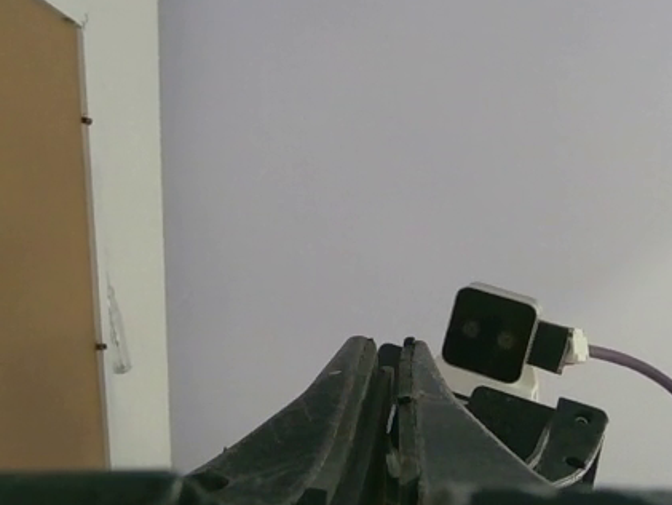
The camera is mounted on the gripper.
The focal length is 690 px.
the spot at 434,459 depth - 8 cm.
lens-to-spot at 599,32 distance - 82 cm.
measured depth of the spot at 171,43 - 82 cm.
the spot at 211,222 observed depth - 81 cm.
